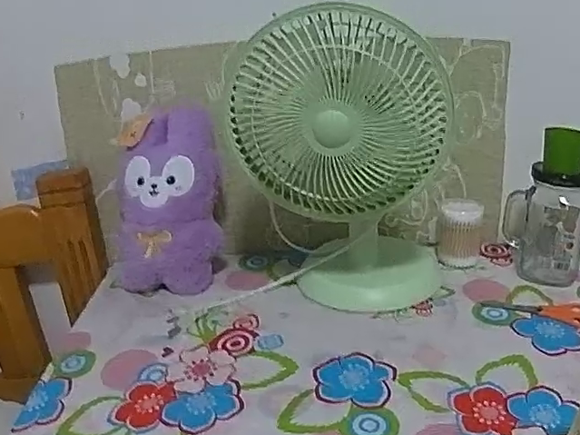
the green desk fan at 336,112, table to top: 30 cm.
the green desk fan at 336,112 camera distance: 46 cm.
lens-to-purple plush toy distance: 62 cm.
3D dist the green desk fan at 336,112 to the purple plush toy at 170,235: 27 cm.
